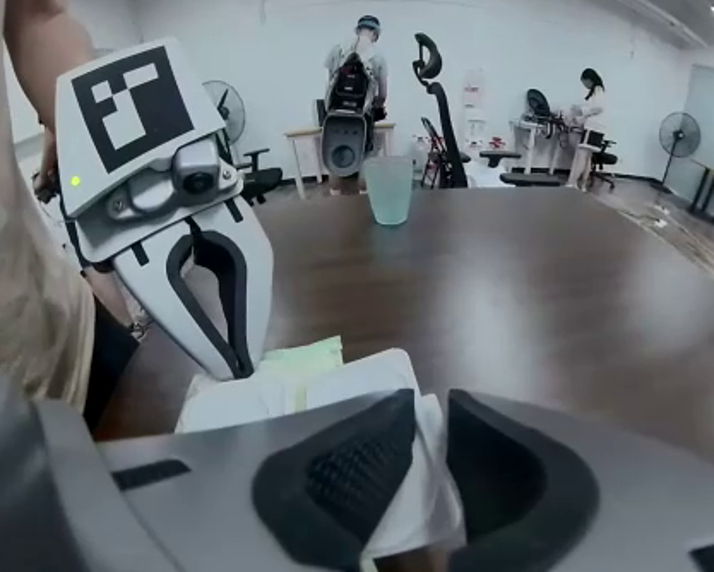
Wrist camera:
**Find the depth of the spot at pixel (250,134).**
The depth is 294.4 centimeters.

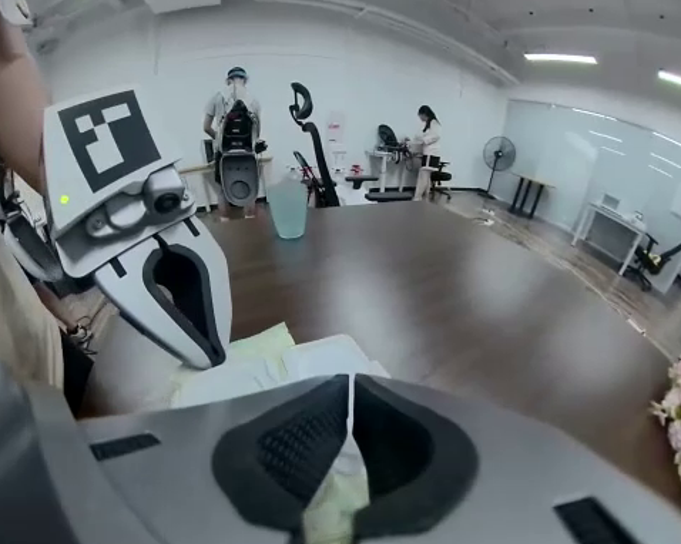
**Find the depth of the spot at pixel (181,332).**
The depth is 12.7 centimeters.

